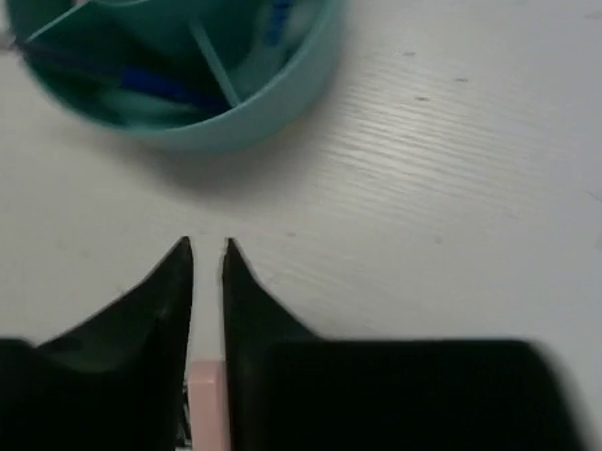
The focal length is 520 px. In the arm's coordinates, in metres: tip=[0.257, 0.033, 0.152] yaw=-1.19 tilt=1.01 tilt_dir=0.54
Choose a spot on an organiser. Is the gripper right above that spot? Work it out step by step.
Organiser: at (204, 123)
Spot straight below the gripper: (279, 248)
Error right in the image ≈ -0.014 m
Error up in the image ≈ 0.048 m
Image right, in the arm's axes = (cos(yaw), sin(yaw)) = (cos(-1.19), sin(-1.19)) = (0.372, -0.928)
Image up, in the arm's axes = (-sin(yaw), cos(yaw)) = (0.928, 0.372)
Move = error right · image right + error up · image up = -0.014 · (0.372, -0.928) + 0.048 · (0.928, 0.372) = (0.039, 0.031) m
New position = tip + move = (0.257, 0.033) + (0.039, 0.031) = (0.296, 0.064) m
Length of the move = √(0.039² + 0.031²) = 0.050 m
Lined up (within 0.02 m)? 0.050 ≥ 0.02, so no
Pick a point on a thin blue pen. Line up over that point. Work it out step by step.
Thin blue pen: at (90, 68)
Spot straight below the gripper: (279, 248)
Error right in the image ≈ -0.071 m
Error up in the image ≈ 0.078 m
Image right, in the arm's axes = (cos(yaw), sin(yaw)) = (cos(-1.19), sin(-1.19)) = (0.372, -0.928)
Image up, in the arm's axes = (-sin(yaw), cos(yaw)) = (0.928, 0.372)
Move = error right · image right + error up · image up = -0.071 · (0.372, -0.928) + 0.078 · (0.928, 0.372) = (0.046, 0.095) m
New position = tip + move = (0.257, 0.033) + (0.046, 0.095) = (0.303, 0.128) m
Length of the move = √(0.046² + 0.095²) = 0.106 m
Already lined up (within 0.02 m)? 0.106 ≥ 0.02, so no
